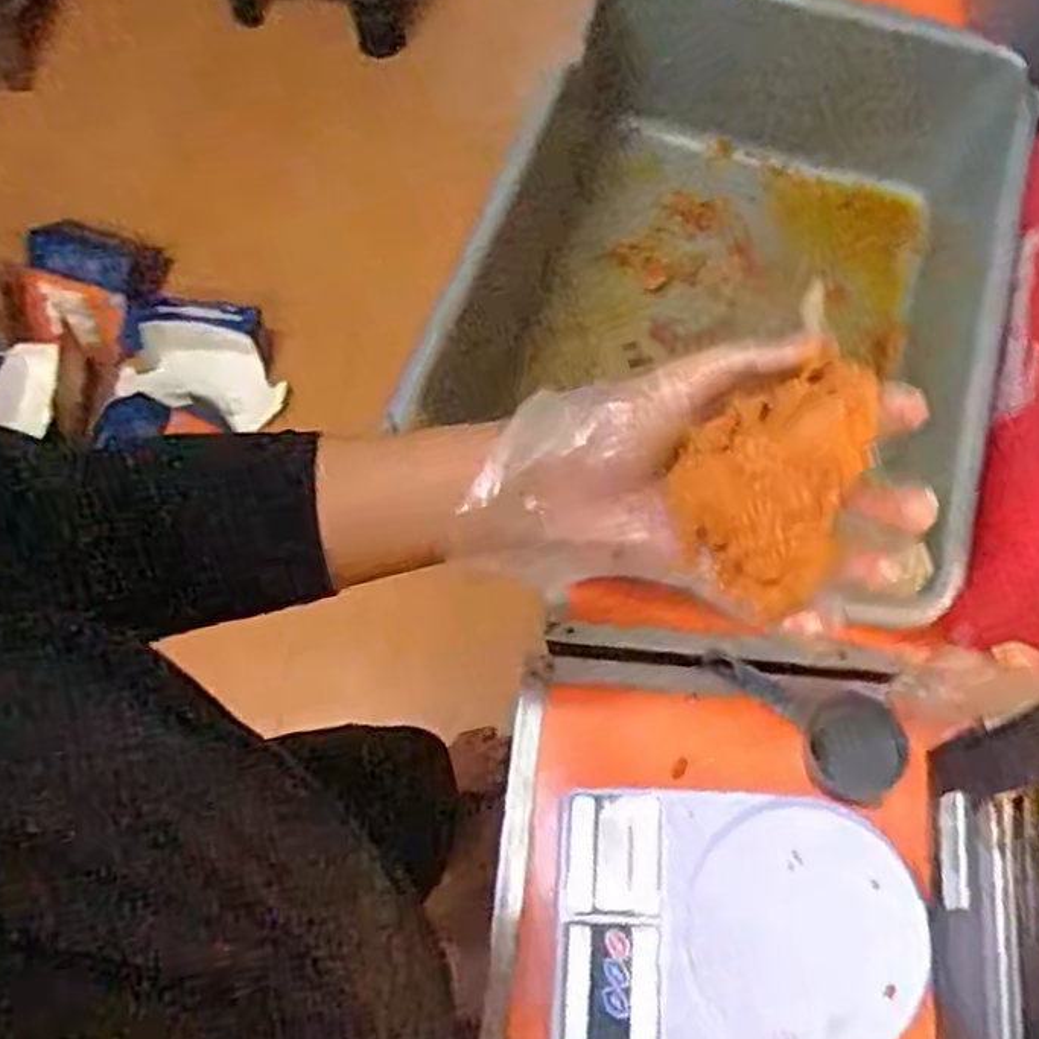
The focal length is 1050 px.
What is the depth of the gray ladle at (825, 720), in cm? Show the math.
Edge pixels: (719, 654), (871, 809)
Real span ~ 13.9 cm
Span in the image = sqrt((871 - 719)**2 + (809 - 654)**2) = 217 px
Distance = focal length * real span / span in the image = 1050 * 13.9 / 217 = 67.3 cm
